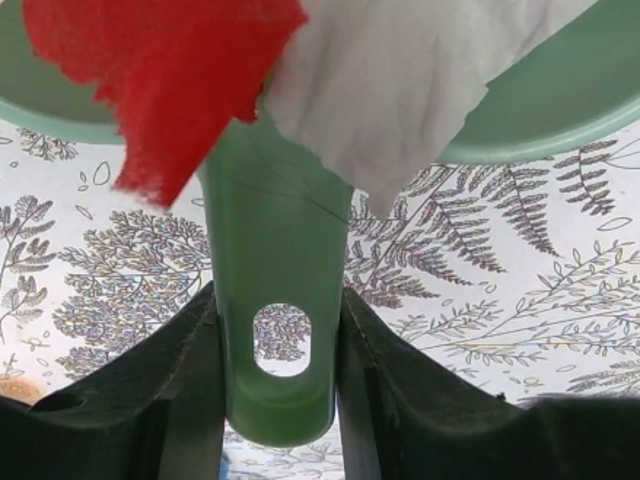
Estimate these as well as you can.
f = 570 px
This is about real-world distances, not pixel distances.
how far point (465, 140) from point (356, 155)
1.9 centimetres
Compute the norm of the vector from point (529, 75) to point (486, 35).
1.7 centimetres
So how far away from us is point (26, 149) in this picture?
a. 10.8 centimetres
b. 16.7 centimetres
b
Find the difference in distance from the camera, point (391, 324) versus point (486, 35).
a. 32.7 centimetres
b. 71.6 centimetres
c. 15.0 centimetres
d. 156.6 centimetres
c
